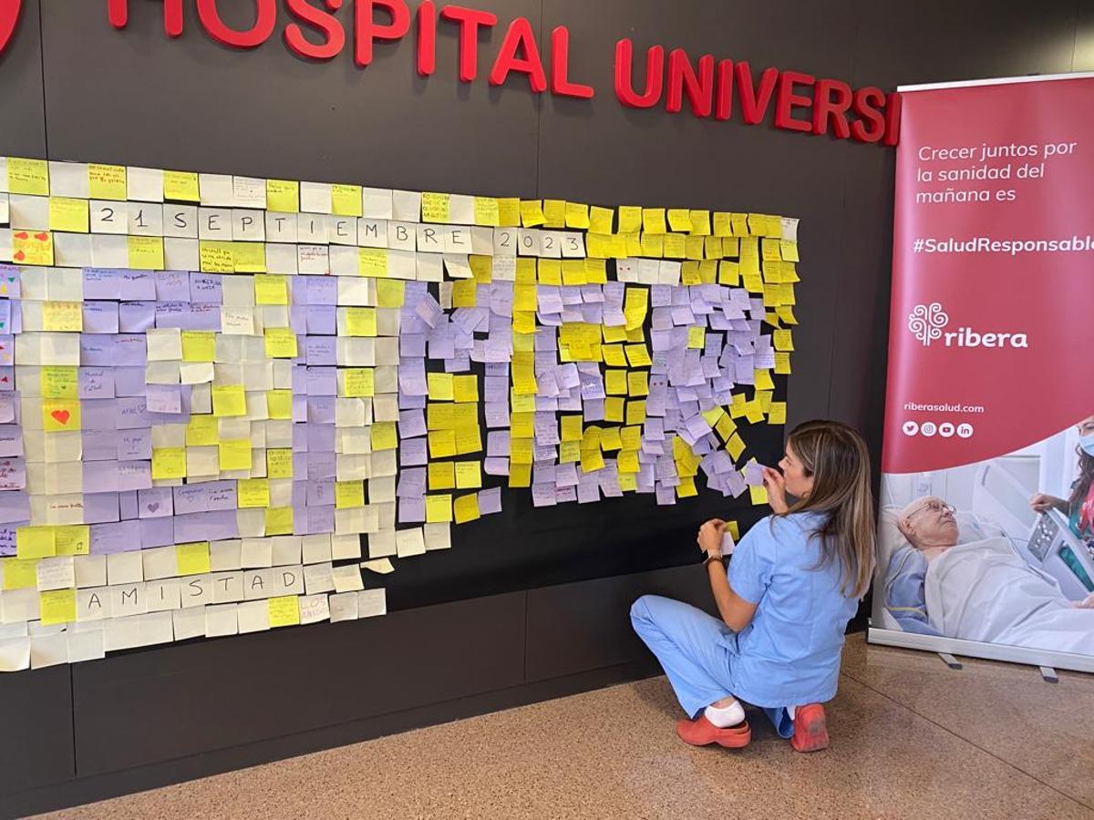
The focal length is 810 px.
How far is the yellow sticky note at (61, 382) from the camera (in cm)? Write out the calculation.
Edge pixels: (39, 382), (78, 382)
Real span ≈ 9.6 cm
Span in pixels = 78 - 39 = 39 px
Distance from the camera = focal length · real span / span in pixels = 810 · 9.6 / 39 = 199.4 cm
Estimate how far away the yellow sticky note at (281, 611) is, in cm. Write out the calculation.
Edge pixels: (267, 611), (300, 611)
Real span ≈ 9.4 cm
Span in pixels = 300 - 267 = 33 px
Distance from the camera = focal length · real span / span in pixels = 810 · 9.4 / 33 = 230.7 cm
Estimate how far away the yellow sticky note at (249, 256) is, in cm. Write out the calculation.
Edge pixels: (233, 258), (265, 258)
Real span ≈ 8.6 cm
Span in pixels = 265 - 233 = 32 px
Distance from the camera = focal length · real span / span in pixels = 810 · 8.6 / 32 = 217.7 cm
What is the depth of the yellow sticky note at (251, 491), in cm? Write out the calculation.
Edge pixels: (236, 494), (270, 494)
Real span ≈ 9.3 cm
Span in pixels = 270 - 236 = 34 px
Distance from the camera = focal length · real span / span in pixels = 810 · 9.3 / 34 = 221.6 cm
